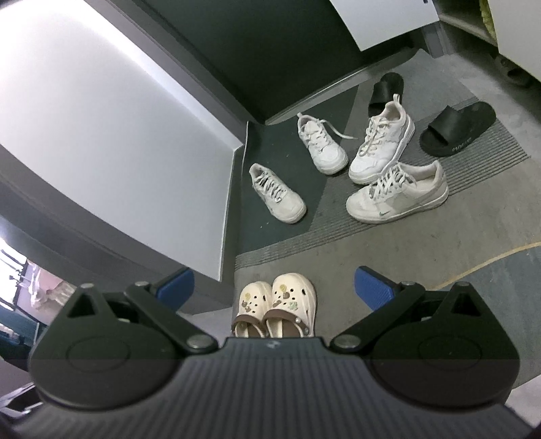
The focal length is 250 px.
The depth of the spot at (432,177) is 49 centimeters.
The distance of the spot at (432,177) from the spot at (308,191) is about 42 centimeters.
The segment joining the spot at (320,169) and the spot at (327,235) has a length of 23 centimeters.
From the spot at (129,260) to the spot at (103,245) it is 8 centimeters.
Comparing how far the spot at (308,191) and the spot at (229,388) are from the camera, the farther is the spot at (308,191).
